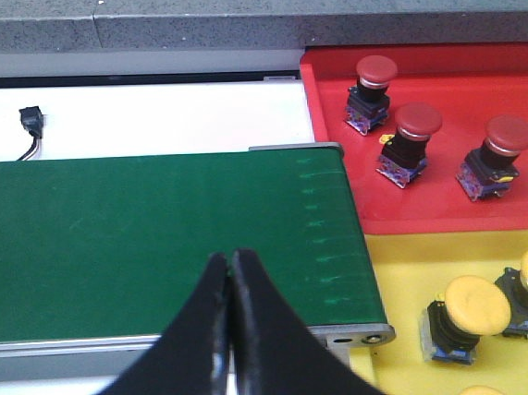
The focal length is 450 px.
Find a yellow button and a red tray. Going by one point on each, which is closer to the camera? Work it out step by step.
Yellow button: pixel (477, 306), depth ~ 27.9 cm
Red tray: pixel (475, 83), depth ~ 52.3 cm
Comparison: 27.9 < 52.3
Answer: yellow button
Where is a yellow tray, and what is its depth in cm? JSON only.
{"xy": [415, 266], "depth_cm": 37.8}
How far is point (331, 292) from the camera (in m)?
0.30
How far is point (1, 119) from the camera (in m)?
0.51
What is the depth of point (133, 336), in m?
0.28
